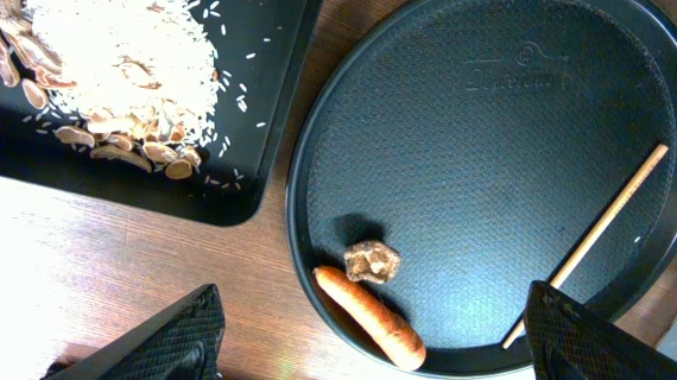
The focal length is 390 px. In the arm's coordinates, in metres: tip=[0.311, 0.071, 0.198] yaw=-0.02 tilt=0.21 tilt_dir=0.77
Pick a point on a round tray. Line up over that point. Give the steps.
Round tray: pixel (501, 102)
Spot straight below the gripper: (335, 129)
Gap right in the picture ≈ 0.132 m
Gap up in the picture ≈ 0.020 m
Picture right, in the arm's axes = (cos(yaw), sin(yaw)) = (cos(-0.02), sin(-0.02)) = (1.000, -0.020)
Picture up, in the arm's axes = (-sin(yaw), cos(yaw)) = (0.020, 1.000)
Move = gap right × picture right + gap up × picture up = 0.132 × (1.000, -0.020) + 0.020 × (0.020, 1.000) = (0.132, 0.017) m
New position = tip + move = (0.311, 0.071) + (0.132, 0.017) = (0.443, 0.088) m
Length of the move = √(0.132² + 0.017²) = 0.133 m
Lined up before the move (within 0.02 m)? 0.133 ≥ 0.02, so no
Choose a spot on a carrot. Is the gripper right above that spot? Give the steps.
Carrot: pixel (388, 328)
Spot straight below the gripper: (335, 129)
Gap right in the picture ≈ 0.041 m
Gap up in the picture ≈ -0.168 m
Picture right, in the arm's axes = (cos(yaw), sin(yaw)) = (cos(-0.02), sin(-0.02)) = (1.000, -0.020)
Picture up, in the arm's axes = (-sin(yaw), cos(yaw)) = (0.020, 1.000)
Move = gap right × picture right + gap up × picture up = 0.041 × (1.000, -0.020) + (-0.168) × (0.020, 1.000) = (0.038, -0.169) m
New position = tip + move = (0.311, 0.071) + (0.038, -0.169) = (0.349, -0.098) m
Length of the move = √(0.038² + (-0.169)²) = 0.173 m
Lined up (within 0.02 m)? 0.173 ≥ 0.02, so no
